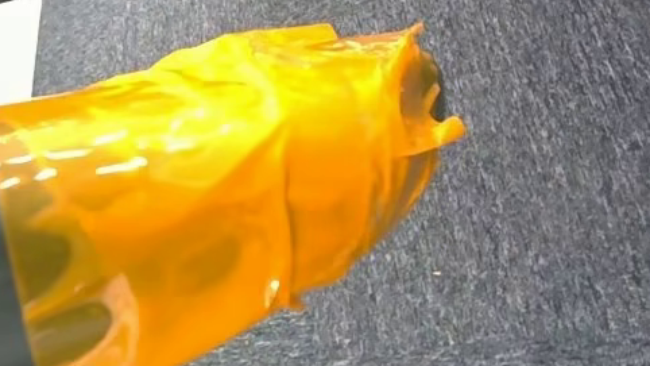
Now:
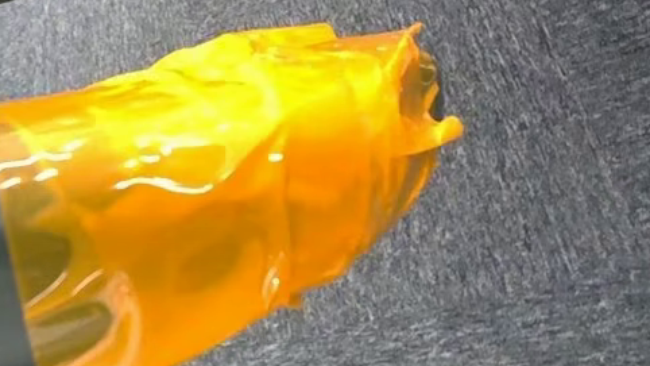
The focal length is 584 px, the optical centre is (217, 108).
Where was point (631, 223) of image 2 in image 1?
out of view
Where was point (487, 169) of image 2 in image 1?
[590, 191]
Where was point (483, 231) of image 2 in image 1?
[583, 259]
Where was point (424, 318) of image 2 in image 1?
[511, 348]
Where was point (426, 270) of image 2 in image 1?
[515, 297]
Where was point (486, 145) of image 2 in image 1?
[589, 164]
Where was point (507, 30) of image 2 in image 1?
[620, 39]
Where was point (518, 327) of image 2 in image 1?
out of view
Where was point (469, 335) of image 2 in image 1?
out of view
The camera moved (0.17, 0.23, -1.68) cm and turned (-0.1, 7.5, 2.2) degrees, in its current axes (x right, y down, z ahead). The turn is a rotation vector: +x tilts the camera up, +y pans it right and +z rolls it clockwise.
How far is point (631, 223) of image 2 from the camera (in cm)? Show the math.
In image 1: out of view, so can't triangulate
Depth by eye ≈ 57.6 cm
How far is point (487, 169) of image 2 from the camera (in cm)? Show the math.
In image 1: (590, 191)
Lens distortion: small
Without the rotation = (590, 191) rotated by (0.1, -7.5, -2.2) degrees = (493, 172)
Shift in x = 493 - 487 = 6 px, too small to triangulate
Depth by eye ≈ 67.1 cm
